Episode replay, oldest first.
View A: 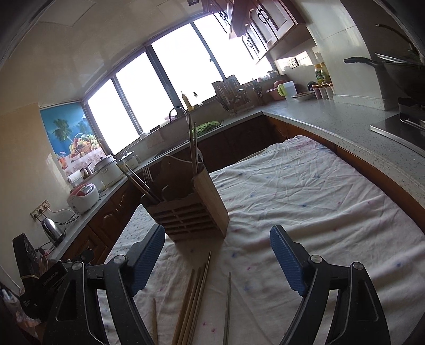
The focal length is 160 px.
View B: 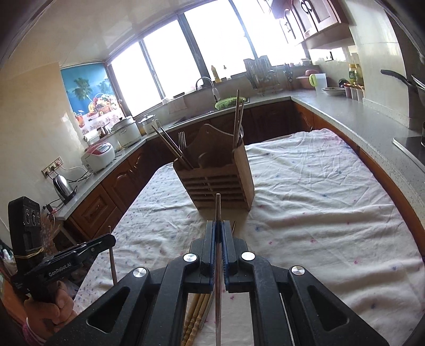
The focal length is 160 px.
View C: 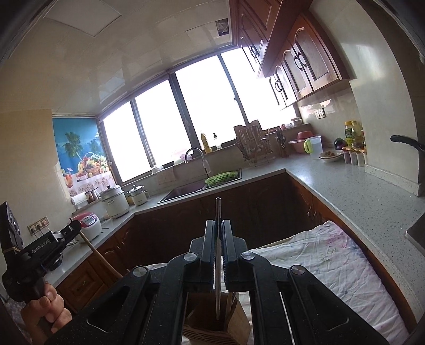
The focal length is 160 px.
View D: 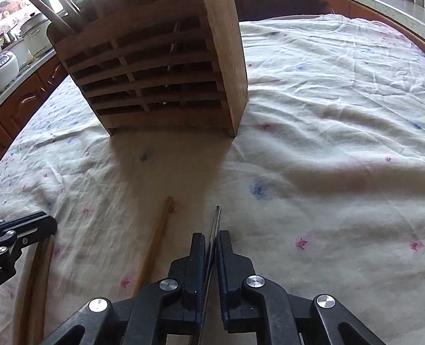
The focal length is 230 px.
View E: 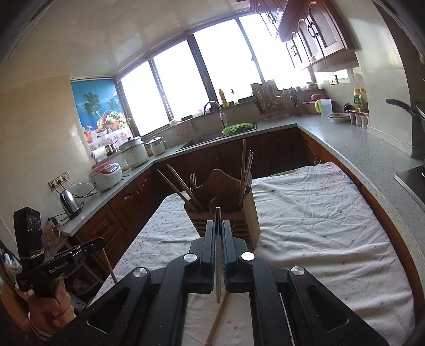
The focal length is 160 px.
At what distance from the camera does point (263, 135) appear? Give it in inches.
49.4 inches
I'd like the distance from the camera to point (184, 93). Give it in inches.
76.0 inches
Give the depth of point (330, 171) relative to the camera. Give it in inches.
19.7 inches
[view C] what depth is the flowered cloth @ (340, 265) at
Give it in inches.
11.6 inches
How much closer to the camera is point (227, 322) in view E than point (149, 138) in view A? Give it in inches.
65.3 inches
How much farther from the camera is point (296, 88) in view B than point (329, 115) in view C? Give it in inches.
9.9 inches
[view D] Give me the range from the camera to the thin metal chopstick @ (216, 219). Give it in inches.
5.4 inches
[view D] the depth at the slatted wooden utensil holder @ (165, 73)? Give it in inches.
6.0 inches
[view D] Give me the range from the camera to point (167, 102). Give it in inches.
7.1 inches
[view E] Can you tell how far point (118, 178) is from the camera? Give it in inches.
49.6 inches
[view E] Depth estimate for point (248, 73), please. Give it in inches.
63.9 inches
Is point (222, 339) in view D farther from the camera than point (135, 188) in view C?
nope
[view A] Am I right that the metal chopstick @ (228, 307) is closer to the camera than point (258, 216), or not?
yep
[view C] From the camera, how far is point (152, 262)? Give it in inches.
56.9 inches
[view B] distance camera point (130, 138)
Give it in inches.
60.3 inches
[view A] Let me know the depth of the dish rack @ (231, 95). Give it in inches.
56.8 inches
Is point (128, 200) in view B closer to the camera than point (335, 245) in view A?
nope
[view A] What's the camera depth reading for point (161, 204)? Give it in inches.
12.3 inches
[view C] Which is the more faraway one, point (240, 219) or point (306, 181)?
point (240, 219)
